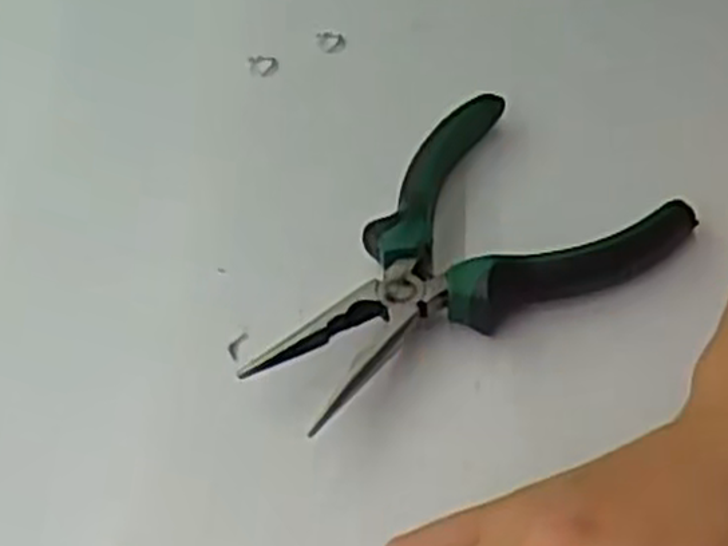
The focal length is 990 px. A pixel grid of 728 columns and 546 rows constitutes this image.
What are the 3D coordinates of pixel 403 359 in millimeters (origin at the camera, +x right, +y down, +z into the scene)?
(13, 28, 324)

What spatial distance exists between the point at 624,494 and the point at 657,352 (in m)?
0.12

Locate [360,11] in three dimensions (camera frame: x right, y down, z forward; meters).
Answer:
(-0.002, -0.158, 0.600)

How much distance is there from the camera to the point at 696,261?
0.35m

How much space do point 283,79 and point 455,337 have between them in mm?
167

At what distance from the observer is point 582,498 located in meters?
0.23

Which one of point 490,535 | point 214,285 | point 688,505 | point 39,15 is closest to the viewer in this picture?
point 688,505

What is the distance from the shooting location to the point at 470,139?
0.39m

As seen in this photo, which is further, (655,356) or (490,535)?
(655,356)

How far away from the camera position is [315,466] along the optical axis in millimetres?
303

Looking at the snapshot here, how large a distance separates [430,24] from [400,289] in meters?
0.33

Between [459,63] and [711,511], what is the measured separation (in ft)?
1.52

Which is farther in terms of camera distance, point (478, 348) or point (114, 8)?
point (114, 8)

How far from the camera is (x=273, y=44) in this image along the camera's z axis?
434 millimetres

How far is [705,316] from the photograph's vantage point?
1.120 ft

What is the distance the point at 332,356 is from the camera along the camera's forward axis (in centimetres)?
32.4

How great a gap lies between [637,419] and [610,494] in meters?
0.10

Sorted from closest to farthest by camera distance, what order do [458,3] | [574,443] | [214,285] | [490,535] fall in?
[490,535], [574,443], [214,285], [458,3]

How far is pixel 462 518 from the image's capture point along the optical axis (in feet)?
0.84

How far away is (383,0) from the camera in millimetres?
595

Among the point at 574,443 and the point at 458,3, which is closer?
the point at 574,443

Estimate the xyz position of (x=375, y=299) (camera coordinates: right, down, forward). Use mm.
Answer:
(4, 9, 325)

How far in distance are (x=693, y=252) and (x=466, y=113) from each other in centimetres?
9.9
